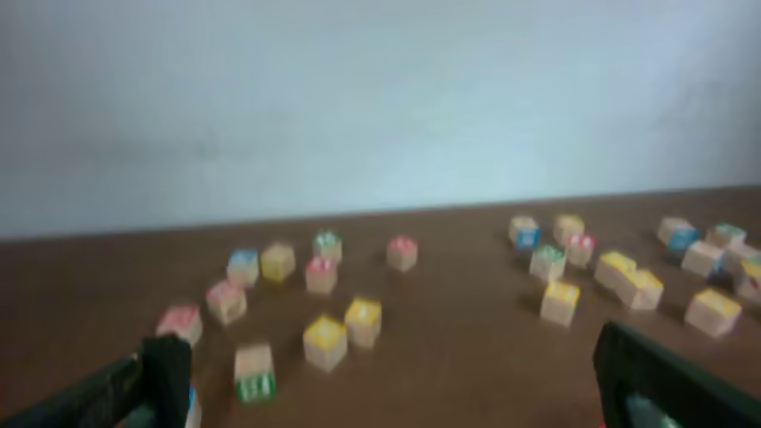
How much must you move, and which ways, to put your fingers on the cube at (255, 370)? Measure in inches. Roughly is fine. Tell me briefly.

Roughly 4 inches left, 7 inches down and 6 inches forward.

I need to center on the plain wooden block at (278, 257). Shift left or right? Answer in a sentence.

It's left for the plain wooden block at (278, 257).

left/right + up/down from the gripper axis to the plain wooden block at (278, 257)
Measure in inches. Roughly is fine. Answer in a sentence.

Aligning the claw with the plain wooden block at (278, 257) in the gripper's own frame takes 5 inches left and 7 inches down.

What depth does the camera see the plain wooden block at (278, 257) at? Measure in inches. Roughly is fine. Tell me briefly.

Looks like 19 inches.

